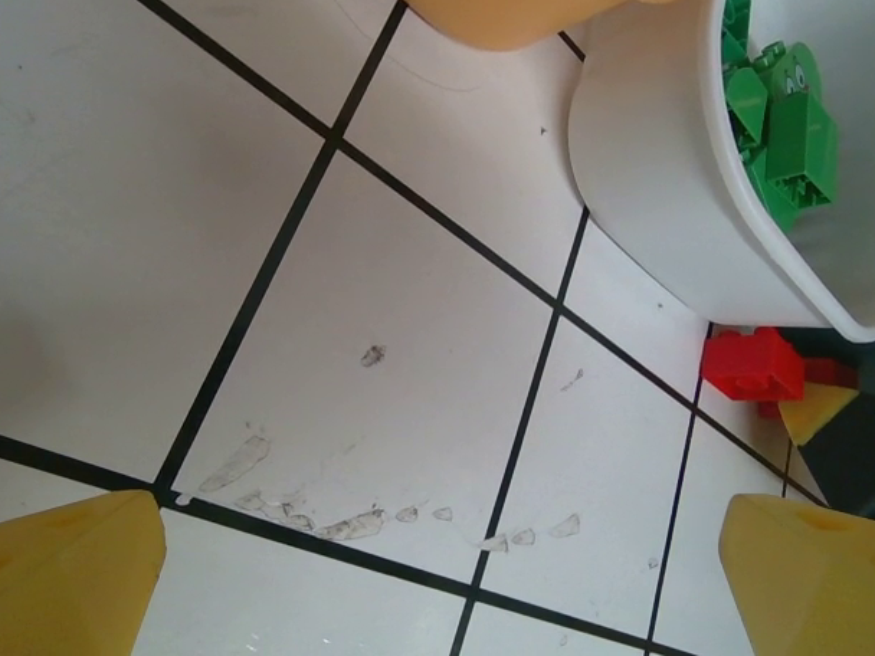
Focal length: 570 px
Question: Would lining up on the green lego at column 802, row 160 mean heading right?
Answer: Yes.

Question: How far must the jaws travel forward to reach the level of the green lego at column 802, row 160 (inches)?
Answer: Approx. 6.5 inches.

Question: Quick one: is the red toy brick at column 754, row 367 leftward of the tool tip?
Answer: No.

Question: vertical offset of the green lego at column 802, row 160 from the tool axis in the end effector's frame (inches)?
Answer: 1.0 inches up.

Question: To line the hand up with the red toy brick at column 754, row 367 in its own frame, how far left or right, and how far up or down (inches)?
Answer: 5.4 inches to the right, 2.3 inches down.

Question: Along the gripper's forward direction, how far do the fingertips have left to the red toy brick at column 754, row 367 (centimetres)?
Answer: Approx. 14.3 centimetres.

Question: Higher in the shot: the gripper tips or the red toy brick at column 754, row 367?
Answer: The red toy brick at column 754, row 367.

